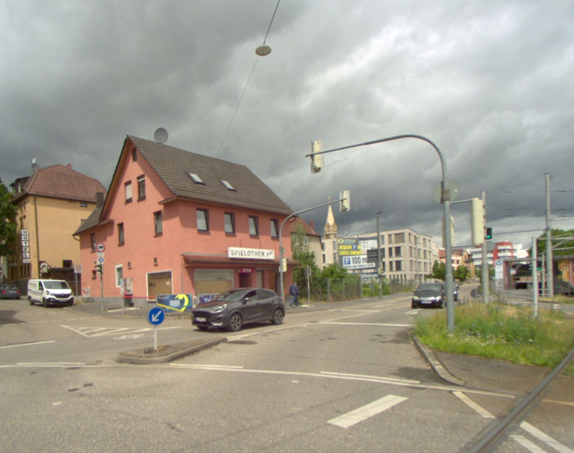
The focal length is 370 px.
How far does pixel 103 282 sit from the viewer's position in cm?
2520

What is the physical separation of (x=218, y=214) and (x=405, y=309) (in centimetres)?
1497

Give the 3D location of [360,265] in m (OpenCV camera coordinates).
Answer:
(8.66, 5.06, 47.44)

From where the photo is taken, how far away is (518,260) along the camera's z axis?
67603 mm

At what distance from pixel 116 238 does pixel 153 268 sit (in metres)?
5.04

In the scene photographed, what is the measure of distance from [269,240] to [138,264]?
890cm

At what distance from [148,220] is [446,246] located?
16.8 m

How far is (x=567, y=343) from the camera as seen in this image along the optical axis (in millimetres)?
11331

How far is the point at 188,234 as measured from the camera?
20107 mm

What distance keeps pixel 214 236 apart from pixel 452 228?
14.1 meters

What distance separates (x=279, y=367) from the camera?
780 centimetres

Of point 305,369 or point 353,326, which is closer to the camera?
point 305,369

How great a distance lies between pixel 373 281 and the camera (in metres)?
43.4

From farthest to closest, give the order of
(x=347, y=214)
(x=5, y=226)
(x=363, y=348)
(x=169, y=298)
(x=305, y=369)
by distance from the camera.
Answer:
(x=5, y=226), (x=347, y=214), (x=169, y=298), (x=363, y=348), (x=305, y=369)

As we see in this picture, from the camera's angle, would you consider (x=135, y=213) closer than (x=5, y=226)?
Yes

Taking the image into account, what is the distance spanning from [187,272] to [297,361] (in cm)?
1259

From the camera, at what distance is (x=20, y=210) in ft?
122

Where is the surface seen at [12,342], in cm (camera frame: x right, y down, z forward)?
(-905, 369, 1041)

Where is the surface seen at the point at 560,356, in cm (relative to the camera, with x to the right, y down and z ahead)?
(608, 300, 913)

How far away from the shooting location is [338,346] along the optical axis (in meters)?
10.6

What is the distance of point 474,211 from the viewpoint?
10.1 m

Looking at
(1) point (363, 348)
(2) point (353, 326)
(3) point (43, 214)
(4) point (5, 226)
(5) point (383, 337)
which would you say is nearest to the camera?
(1) point (363, 348)

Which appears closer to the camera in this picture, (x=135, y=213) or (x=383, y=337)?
(x=383, y=337)
